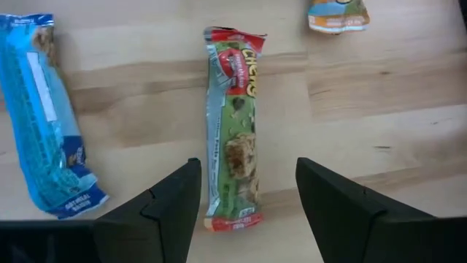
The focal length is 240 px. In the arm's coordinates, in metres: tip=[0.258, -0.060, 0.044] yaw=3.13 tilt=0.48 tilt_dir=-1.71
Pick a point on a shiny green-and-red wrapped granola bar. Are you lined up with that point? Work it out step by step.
Shiny green-and-red wrapped granola bar: pixel (235, 161)
Where the gripper would land: (245, 167)
Offset right in the picture ≈ -0.006 m
Offset up in the picture ≈ 0.004 m
Picture right, in the arm's axes = (cos(yaw), sin(yaw)) = (cos(3.13), sin(3.13)) = (-1.000, 0.012)
Picture up, in the arm's axes = (-sin(yaw), cos(yaw)) = (-0.012, -1.000)
Move = offset right × picture right + offset up × picture up = -0.006 × (-1.000, 0.012) + 0.004 × (-0.012, -1.000) = (0.006, -0.004) m
Goal = tip + move = (0.258, -0.060) + (0.006, -0.004) = (0.264, -0.064) m
Length of the move = √(0.006² + (-0.004)²) = 0.007 m
Lined up (within 0.02 m)? 0.007 < 0.02, so yes
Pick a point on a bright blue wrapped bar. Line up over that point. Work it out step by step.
Bright blue wrapped bar: pixel (45, 117)
Where the gripper would land: (245, 167)
Offset right in the picture ≈ -0.118 m
Offset up in the picture ≈ 0.029 m
Picture right, in the arm's axes = (cos(yaw), sin(yaw)) = (cos(3.13), sin(3.13)) = (-1.000, 0.012)
Picture up, in the arm's axes = (-sin(yaw), cos(yaw)) = (-0.012, -1.000)
Move = offset right × picture right + offset up × picture up = -0.118 × (-1.000, 0.012) + 0.029 × (-0.012, -1.000) = (0.118, -0.030) m
Goal = tip + move = (0.258, -0.060) + (0.118, -0.030) = (0.376, -0.090) m
Length of the move = √(0.118² + (-0.030)²) = 0.122 m
Lined up before the move (within 0.02 m)? 0.122 ≥ 0.02, so no
